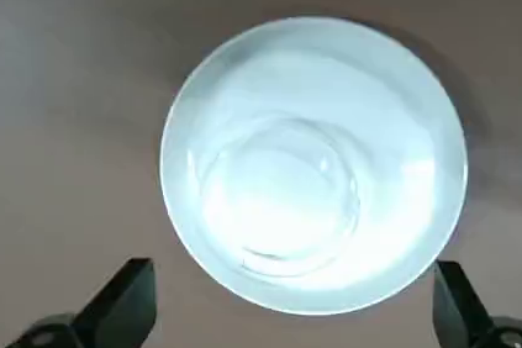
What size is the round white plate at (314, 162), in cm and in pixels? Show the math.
Real size ≈ 19.3 cm
Edge pixels: (161, 165), (465, 165)
Apparent size = 465 - 161 = 304 px
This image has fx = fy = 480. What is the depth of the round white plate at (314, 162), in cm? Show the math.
Distance from the camera = focal length × real size / apparent size = 480 × 19.3 / 304 = 30.5 cm
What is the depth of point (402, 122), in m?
0.303
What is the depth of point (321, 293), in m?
0.319
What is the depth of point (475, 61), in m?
0.297
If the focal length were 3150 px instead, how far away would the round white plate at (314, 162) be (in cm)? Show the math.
Distance from the camera = focal length × real size / apparent size = 3150 × 19.3 / 304 = 200.0 cm
